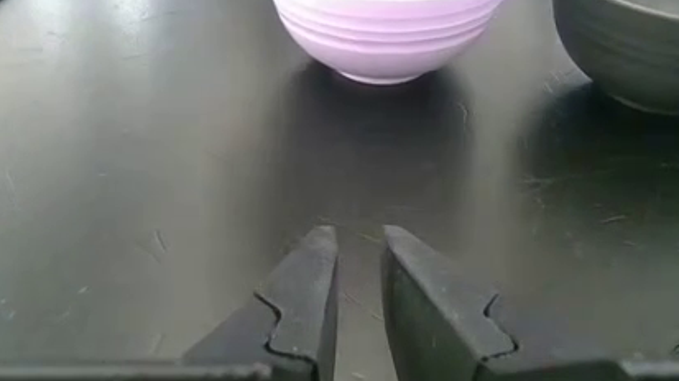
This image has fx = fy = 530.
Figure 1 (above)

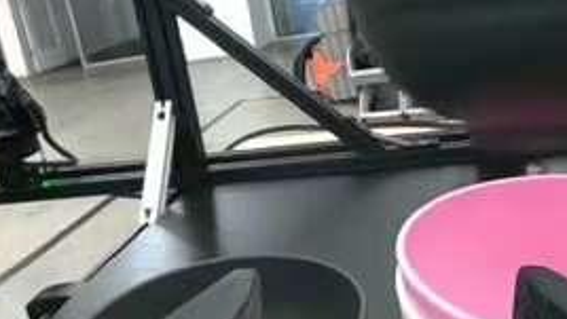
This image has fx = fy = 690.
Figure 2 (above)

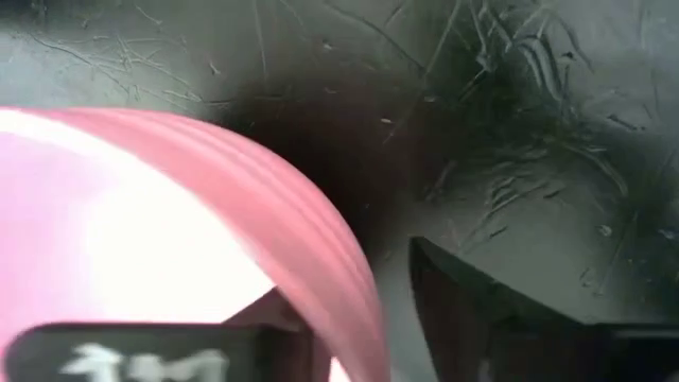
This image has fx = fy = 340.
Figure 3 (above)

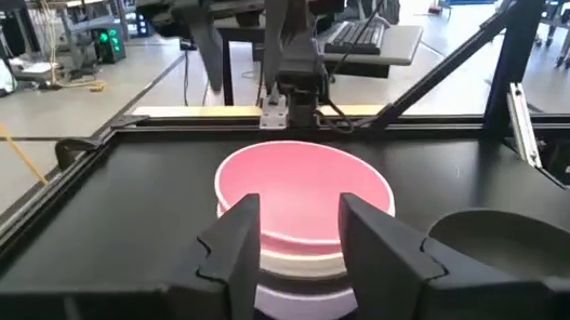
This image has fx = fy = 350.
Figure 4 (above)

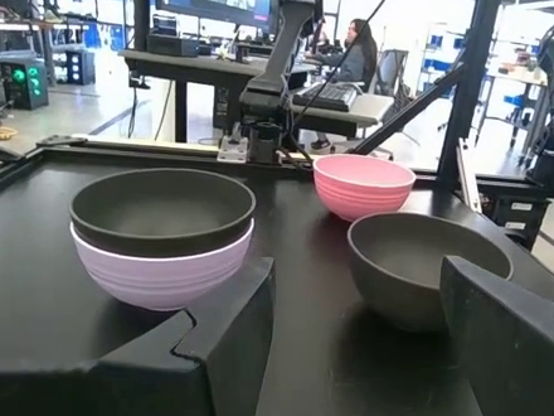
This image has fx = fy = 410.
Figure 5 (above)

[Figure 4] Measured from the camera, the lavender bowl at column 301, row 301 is 26.2 cm away.
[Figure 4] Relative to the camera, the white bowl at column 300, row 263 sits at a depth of 24.7 cm.
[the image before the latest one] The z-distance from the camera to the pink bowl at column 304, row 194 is 36.6 cm.
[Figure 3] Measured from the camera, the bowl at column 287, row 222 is 7.6 cm away.
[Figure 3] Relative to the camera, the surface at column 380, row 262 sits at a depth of 13.1 cm.
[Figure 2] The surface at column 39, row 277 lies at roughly 280.9 cm from the camera.
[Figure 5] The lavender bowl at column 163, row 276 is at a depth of 32.0 cm.
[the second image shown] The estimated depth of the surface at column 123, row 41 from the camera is 517.6 cm.
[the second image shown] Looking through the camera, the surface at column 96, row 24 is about 517.2 cm away.
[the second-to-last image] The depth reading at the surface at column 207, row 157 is 61.7 cm.
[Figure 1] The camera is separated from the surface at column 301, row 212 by 26.5 cm.
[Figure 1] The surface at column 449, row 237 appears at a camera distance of 25.3 cm.
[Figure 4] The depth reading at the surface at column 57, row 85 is 379.2 cm.
